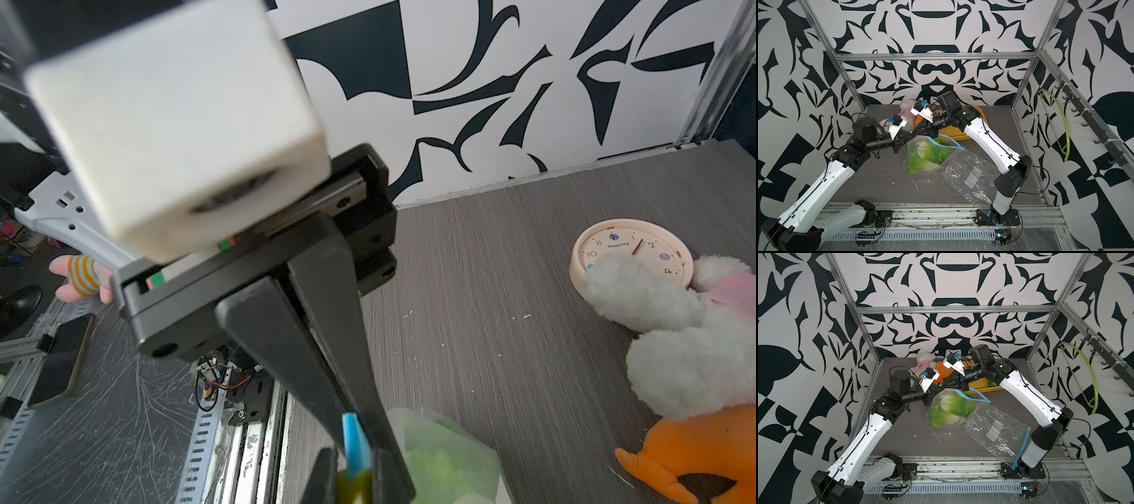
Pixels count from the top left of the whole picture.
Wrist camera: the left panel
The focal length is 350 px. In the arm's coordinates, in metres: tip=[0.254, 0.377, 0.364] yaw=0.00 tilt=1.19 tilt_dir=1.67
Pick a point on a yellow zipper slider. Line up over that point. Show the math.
Yellow zipper slider: at (354, 497)
Where the gripper would land: (365, 466)
Offset right in the picture: about 0.000 m
Offset up in the picture: about -0.009 m
Picture right, in the arm's axes = (cos(yaw), sin(yaw)) = (cos(0.00), sin(0.00)) = (1.000, 0.000)
Picture up, in the arm's axes = (-sin(yaw), cos(yaw)) = (0.000, 1.000)
Move = offset right * picture right + offset up * picture up = 0.000 * (1.000, 0.000) + (-0.009) * (0.000, 1.000) = (0.000, -0.009) m
Target = tip + move = (0.254, 0.377) + (0.000, -0.009) = (0.254, 0.368) m
Distance to move = sqrt(0.000^2 + (-0.009)^2) = 0.009 m
Already lined up (within 0.02 m)? 0.009 < 0.02, so yes
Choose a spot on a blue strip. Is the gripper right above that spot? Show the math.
Blue strip: at (350, 433)
Where the gripper would land: (365, 466)
Offset right in the picture: about -0.003 m
Offset up in the picture: about 0.007 m
Picture right, in the arm's axes = (cos(yaw), sin(yaw)) = (cos(0.00), sin(0.00)) = (1.000, 0.000)
Picture up, in the arm's axes = (-sin(yaw), cos(yaw)) = (0.000, 1.000)
Move = offset right * picture right + offset up * picture up = -0.003 * (1.000, 0.000) + 0.007 * (0.000, 1.000) = (-0.003, 0.007) m
Target = tip + move = (0.254, 0.377) + (-0.003, 0.007) = (0.251, 0.384) m
Distance to move = sqrt((-0.003)^2 + 0.007^2) = 0.008 m
Lined up (within 0.02 m)? 0.008 < 0.02, so yes
